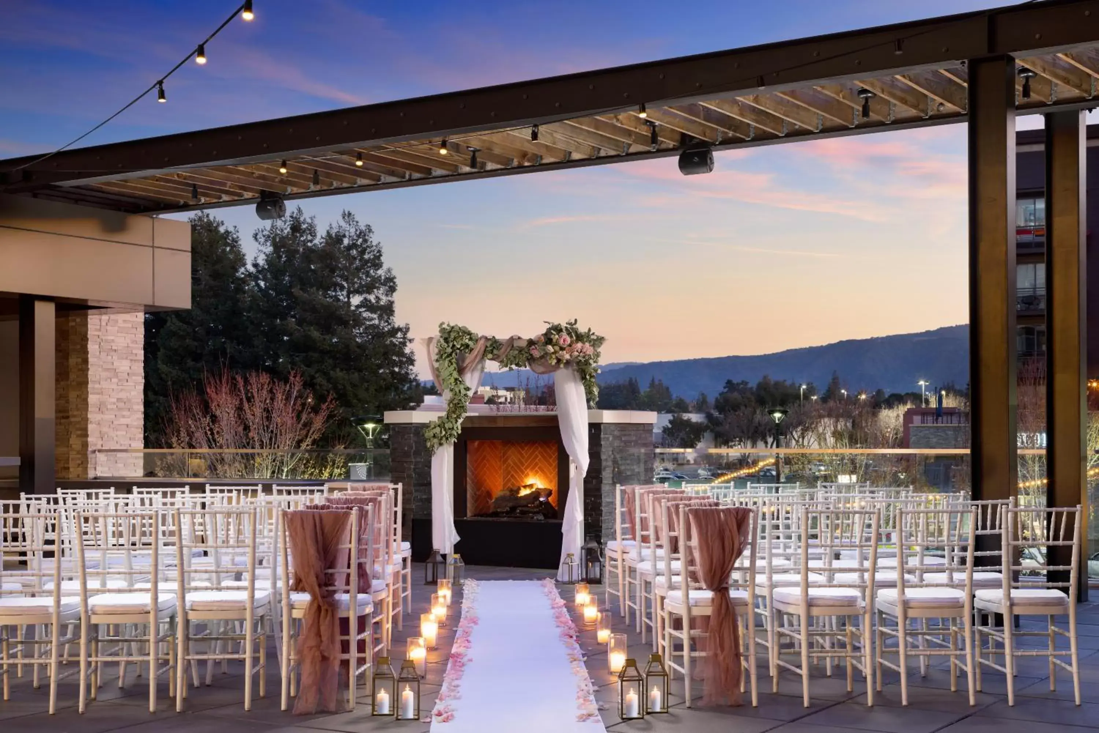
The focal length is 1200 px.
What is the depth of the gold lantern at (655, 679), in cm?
562.1
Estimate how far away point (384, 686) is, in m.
5.58
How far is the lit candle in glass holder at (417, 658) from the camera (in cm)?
614.1
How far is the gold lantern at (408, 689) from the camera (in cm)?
552.0
